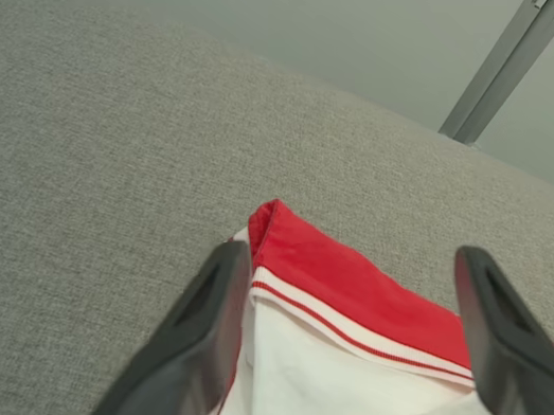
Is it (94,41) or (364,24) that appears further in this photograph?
(364,24)

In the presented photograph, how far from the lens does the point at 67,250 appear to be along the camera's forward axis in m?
0.21

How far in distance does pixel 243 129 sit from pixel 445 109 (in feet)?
1.73

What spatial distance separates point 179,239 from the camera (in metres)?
0.24

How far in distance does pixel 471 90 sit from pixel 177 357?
74.8cm

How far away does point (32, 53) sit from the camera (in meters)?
0.30

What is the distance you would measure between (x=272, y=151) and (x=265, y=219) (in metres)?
0.07

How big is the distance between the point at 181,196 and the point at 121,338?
0.08 meters

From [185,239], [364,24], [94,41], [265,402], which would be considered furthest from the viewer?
[364,24]

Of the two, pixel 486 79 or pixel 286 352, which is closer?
pixel 286 352

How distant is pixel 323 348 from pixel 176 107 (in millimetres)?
173

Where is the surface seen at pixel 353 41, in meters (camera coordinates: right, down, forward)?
(0.101, -0.215, 0.688)

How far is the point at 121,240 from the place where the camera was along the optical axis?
225mm

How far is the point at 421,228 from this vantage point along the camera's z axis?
312 mm

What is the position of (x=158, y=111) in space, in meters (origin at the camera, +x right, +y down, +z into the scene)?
(-0.065, -0.053, 0.305)

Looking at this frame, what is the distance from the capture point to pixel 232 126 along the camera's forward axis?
32.1cm

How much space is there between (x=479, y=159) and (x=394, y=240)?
0.663 ft

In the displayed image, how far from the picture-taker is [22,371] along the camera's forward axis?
0.574ft

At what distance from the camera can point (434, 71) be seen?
0.72 metres

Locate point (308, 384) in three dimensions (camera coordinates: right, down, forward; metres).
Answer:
(0.012, 0.068, 0.195)

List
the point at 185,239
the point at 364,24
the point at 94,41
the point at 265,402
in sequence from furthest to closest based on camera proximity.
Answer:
1. the point at 364,24
2. the point at 94,41
3. the point at 185,239
4. the point at 265,402

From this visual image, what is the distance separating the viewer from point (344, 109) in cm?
41.0
